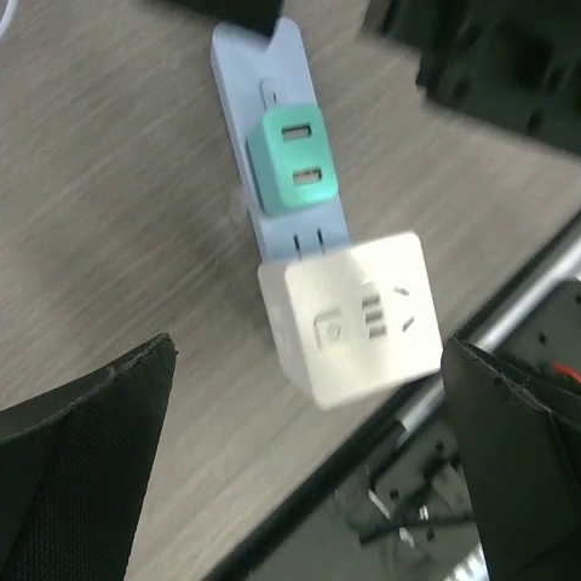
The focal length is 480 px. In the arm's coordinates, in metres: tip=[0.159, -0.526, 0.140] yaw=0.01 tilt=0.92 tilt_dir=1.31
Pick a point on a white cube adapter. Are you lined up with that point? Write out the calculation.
White cube adapter: at (352, 317)
Spot straight below the gripper: (242, 326)
Error right in the picture ≈ 0.027 m
Error up in the picture ≈ 0.009 m
Picture right, in the arm's axes = (cos(yaw), sin(yaw)) = (cos(0.01), sin(0.01)) = (1.000, 0.010)
Picture up, in the arm's axes = (-sin(yaw), cos(yaw)) = (-0.010, 1.000)
Move = error right · picture right + error up · picture up = 0.027 · (1.000, 0.010) + 0.009 · (-0.010, 1.000) = (0.027, 0.009) m
New position = tip + move = (0.159, -0.526) + (0.027, 0.009) = (0.186, -0.517) m
Length of the move = √(0.027² + 0.009²) = 0.028 m
Lined up (within 0.02 m)? 0.028 ≥ 0.02, so no
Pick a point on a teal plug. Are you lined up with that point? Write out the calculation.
Teal plug: at (293, 168)
Spot straight below the gripper: (242, 326)
Error right in the picture ≈ 0.006 m
Error up in the picture ≈ 0.069 m
Picture right, in the arm's axes = (cos(yaw), sin(yaw)) = (cos(0.01), sin(0.01)) = (1.000, 0.010)
Picture up, in the arm's axes = (-sin(yaw), cos(yaw)) = (-0.010, 1.000)
Move = error right · picture right + error up · picture up = 0.006 · (1.000, 0.010) + 0.069 · (-0.010, 1.000) = (0.005, 0.069) m
New position = tip + move = (0.159, -0.526) + (0.005, 0.069) = (0.164, -0.457) m
Length of the move = √(0.005² + 0.069²) = 0.069 m
Lined up (within 0.02 m)? 0.069 ≥ 0.02, so no
